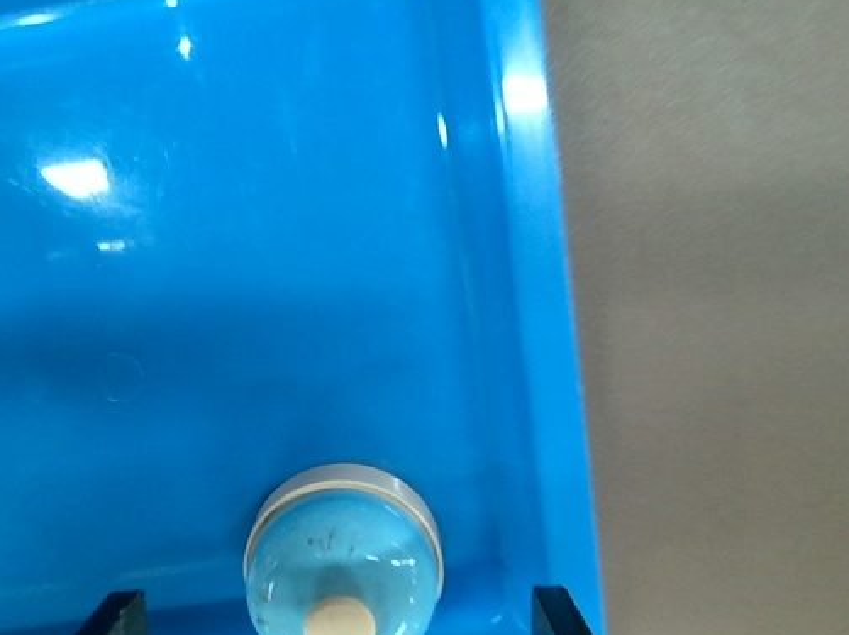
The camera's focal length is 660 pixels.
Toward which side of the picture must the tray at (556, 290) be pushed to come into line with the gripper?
left
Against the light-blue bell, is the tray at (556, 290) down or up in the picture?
up
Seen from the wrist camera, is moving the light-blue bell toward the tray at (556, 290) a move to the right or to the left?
right
